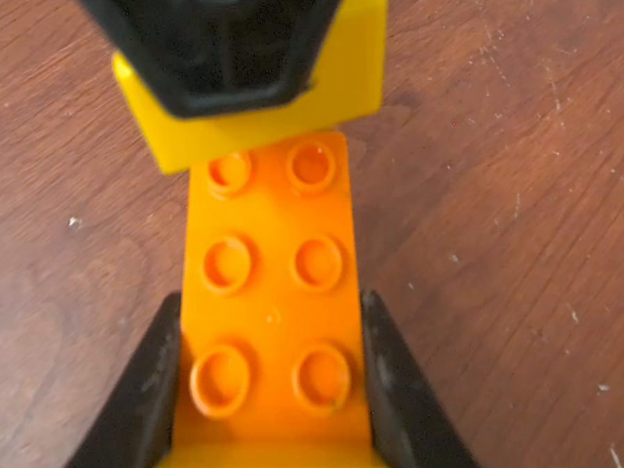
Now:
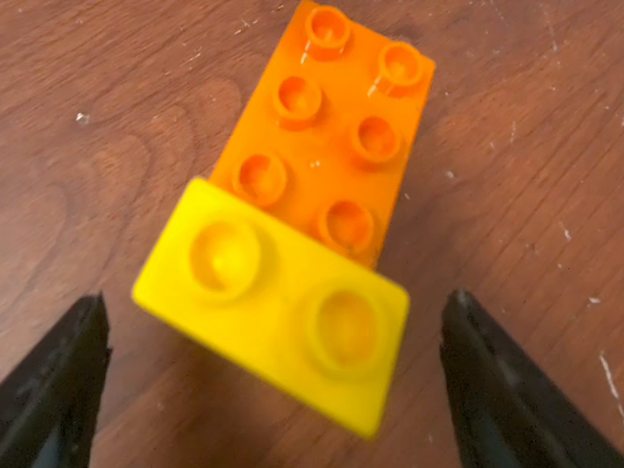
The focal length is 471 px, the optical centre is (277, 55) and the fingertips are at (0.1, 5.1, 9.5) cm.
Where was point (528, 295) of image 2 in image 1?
[536, 387]
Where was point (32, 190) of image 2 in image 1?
[26, 308]
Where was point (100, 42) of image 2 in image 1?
[91, 134]
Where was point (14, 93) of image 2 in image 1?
[4, 200]
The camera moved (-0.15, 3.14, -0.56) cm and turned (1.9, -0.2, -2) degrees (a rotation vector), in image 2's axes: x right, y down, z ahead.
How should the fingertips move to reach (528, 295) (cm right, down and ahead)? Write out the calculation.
In image 1: (536, 387)
Lens distortion: small
Without the rotation = (536, 387) rotated by (-1.9, 0.2, 2) degrees = (532, 421)
Disparity in y = 421 - 295 = 126 px
Pixels from centre = 421 - 55 = 366 px
Depth = (focal length * move down - pixels from centre * move ahead) / disparity = (471 * 3.14 - 366 * (-0.56)) / 126 = (1478.94 - (-204.96)) / 126 = 1683.9 / 126 = 13.4 cm
Right of the camera: about 7.2 cm
Down from the camera: about 6.4 cm
Offset = (right, down, depth) - fingertips = (7.2, 6.4, 13.4) - (0.1, 5.1, 9.5) = (7.1, 1.3, 3.9) cm
Between the fingers? no
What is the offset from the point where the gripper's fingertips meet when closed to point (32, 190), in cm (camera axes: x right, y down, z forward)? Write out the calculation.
In image 1: (26, 308)
Lens distortion: small
Without the rotation = (26, 308) rotated by (-1.9, 0.2, 2) degrees = (14, 319)
Disparity in y = 319 - 190 = 129 px
Pixels from centre = 319 - 55 = 264 px
Depth = (focal length * move down - pixels from centre * move ahead) / disparity = (471 * 3.14 - 264 * (-0.56)) / 129 = (1478.94 - (-147.84)) / 129 = 1626.78 / 129 = 12.6 cm
Right of the camera: about -6.6 cm
Down from the camera: about 3.4 cm
Offset = (right, down, depth) - fingertips = (-6.6, 3.4, 12.6) - (0.1, 5.1, 9.5) = (-6.7, -1.7, 3.1) cm
Between the fingers? no
